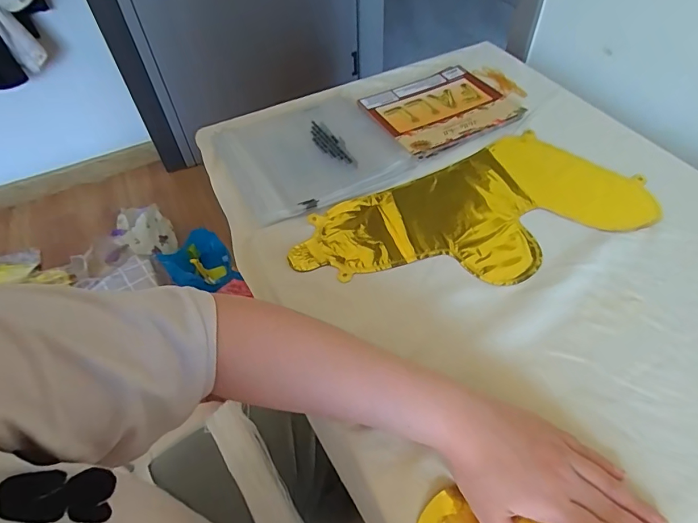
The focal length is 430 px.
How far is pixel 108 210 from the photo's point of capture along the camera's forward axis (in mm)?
1789

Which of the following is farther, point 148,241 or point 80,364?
point 148,241

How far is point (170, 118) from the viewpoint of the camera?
1755 millimetres

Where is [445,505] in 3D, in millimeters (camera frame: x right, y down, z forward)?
(75, 188, 332)

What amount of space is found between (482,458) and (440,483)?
0.050 metres

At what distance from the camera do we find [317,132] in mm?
632

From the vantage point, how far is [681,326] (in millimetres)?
425

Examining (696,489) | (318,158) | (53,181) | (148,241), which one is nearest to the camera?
(696,489)

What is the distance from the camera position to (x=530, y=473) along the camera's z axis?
32.1 cm

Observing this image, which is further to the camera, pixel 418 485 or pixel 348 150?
pixel 348 150

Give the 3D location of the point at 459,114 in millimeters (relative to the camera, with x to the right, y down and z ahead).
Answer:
(167, -222, 652)

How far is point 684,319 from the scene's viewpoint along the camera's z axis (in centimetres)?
43.0

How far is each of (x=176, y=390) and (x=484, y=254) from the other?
0.349 meters

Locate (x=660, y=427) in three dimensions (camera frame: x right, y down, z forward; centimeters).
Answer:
(26.5, 14.2, 36.8)

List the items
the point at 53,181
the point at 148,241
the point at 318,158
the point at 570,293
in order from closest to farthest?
the point at 570,293
the point at 318,158
the point at 148,241
the point at 53,181

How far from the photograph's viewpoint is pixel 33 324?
25.5cm

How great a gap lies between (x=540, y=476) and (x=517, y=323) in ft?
0.496

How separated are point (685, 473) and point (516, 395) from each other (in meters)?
0.136

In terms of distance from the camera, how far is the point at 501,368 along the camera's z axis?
40.1 cm

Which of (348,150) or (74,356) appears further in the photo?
(348,150)

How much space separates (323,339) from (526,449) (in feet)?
0.582

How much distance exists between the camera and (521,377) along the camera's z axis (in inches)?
15.64

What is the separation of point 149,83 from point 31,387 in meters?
1.689
